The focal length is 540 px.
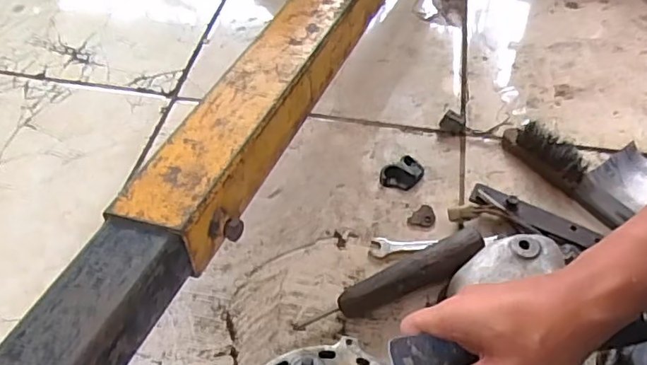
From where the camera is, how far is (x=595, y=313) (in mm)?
306

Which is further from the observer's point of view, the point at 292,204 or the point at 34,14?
the point at 34,14

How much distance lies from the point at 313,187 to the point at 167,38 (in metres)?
0.36

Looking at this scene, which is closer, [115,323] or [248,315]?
[115,323]

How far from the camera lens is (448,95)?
0.78 metres

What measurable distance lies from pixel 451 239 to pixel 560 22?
529 millimetres

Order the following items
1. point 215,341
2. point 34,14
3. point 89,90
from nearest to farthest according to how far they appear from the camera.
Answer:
point 215,341 → point 89,90 → point 34,14

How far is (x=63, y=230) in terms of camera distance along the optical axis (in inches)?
24.42

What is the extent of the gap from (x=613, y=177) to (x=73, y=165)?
0.67 m

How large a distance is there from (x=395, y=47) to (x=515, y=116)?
0.22 meters

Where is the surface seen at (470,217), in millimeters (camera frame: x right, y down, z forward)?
(170, 41, 632)

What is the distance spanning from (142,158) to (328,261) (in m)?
0.28

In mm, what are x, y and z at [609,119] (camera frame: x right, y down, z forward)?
(394, -86, 750)

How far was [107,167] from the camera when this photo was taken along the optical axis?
0.68 m

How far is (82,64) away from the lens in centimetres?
80.2

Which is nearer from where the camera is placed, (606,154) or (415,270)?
(415,270)

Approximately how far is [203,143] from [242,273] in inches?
6.79

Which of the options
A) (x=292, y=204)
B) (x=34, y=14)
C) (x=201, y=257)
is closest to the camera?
(x=201, y=257)

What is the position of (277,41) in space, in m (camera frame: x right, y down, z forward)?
(-0.049, -0.150, 0.581)

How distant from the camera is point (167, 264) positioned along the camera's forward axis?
0.43 metres

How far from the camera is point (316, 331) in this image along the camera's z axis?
0.55 metres

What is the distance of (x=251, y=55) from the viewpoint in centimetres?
56.3

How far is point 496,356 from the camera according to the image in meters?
0.33
